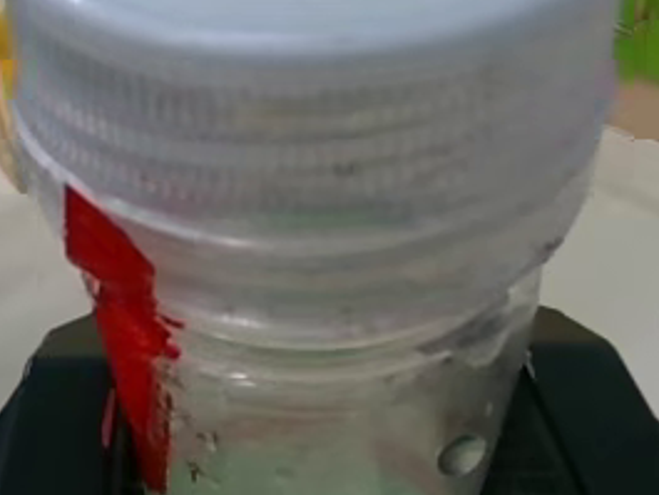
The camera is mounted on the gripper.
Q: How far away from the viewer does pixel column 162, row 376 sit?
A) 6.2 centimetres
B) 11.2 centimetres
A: A) 6.2 centimetres
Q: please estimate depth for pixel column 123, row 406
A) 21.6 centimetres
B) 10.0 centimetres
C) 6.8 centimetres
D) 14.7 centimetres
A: C) 6.8 centimetres
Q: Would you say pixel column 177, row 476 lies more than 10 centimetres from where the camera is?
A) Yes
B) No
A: B) No
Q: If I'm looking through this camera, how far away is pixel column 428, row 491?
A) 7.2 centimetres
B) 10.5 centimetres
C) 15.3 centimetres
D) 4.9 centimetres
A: A) 7.2 centimetres
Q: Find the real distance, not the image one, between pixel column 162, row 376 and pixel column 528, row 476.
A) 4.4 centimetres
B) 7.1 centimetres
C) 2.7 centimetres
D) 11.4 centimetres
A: C) 2.7 centimetres
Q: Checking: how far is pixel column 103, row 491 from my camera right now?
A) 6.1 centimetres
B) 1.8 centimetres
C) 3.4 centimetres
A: A) 6.1 centimetres
